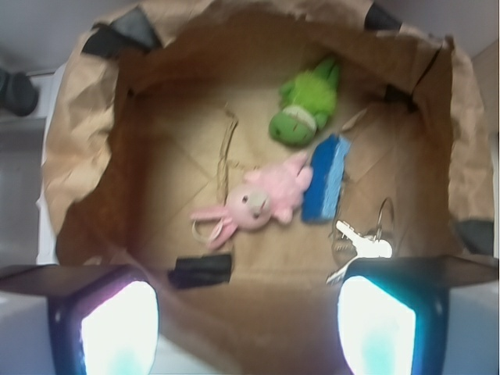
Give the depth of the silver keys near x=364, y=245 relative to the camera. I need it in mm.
About 228 mm
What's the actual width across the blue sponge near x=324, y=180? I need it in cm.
About 2.4 cm
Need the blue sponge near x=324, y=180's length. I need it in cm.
About 7.7 cm
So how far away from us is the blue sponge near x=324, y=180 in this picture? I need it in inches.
About 8.3 in
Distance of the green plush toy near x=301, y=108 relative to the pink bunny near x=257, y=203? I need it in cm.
About 9.1 cm
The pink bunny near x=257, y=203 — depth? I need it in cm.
About 19.5 cm
